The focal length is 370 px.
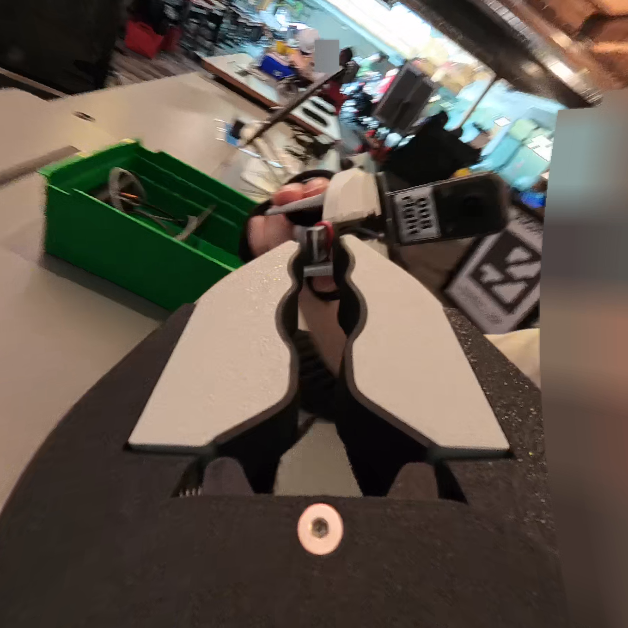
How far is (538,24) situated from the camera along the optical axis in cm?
440.6

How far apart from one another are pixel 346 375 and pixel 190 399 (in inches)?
1.20

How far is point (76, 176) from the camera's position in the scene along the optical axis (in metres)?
0.43

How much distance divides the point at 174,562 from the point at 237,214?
22.91 inches

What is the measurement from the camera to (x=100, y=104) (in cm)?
86.1

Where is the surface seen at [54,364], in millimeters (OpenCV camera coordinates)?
(-235, 41, 354)

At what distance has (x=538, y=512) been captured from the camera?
0.193 ft

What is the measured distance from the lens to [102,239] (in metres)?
0.41

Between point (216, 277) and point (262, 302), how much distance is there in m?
0.34

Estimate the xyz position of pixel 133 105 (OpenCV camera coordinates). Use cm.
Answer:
(-48.8, -57.4, 95.8)

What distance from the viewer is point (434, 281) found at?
4.437 feet

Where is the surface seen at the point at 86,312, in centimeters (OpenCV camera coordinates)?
(-24.3, -0.7, 40.9)

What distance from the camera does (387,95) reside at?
5.671 feet

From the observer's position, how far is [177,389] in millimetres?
76

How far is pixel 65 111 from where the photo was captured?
29.50 inches

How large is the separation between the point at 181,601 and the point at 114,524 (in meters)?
0.02
